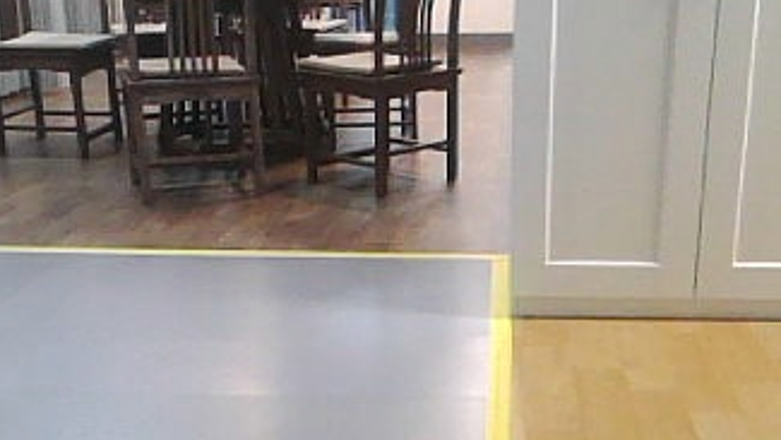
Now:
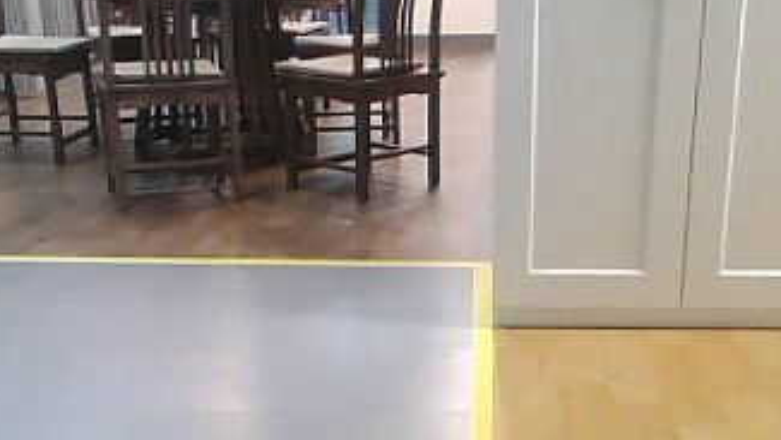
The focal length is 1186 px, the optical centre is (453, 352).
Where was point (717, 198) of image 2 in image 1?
[730, 191]
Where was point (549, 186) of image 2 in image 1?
[565, 179]
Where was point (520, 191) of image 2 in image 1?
[537, 184]
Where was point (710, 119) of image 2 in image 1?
[723, 113]
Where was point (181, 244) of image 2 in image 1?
[205, 236]
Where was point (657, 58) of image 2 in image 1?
[672, 55]
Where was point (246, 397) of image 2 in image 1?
[270, 383]
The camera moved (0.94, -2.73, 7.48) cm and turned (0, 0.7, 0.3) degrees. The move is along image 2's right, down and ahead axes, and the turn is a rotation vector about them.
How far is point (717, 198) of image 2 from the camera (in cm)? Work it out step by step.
Match in image 1: (730, 191)
Lens distortion: small
With the camera's turn undone = (730, 191) rotated by (0, -0.7, -0.3) degrees = (714, 190)
Parallax in y = 190 − 198 = -8 px, too small to triangulate
Depth ≈ 294.8 cm
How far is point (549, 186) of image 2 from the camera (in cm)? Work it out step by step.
Match in image 1: (565, 179)
Lens distortion: small
With the camera's turn undone = (565, 179) rotated by (0, -0.7, -0.3) degrees = (549, 179)
Parallax in y = 179 − 186 = -7 px, too small to triangulate
Depth ≈ 296.7 cm
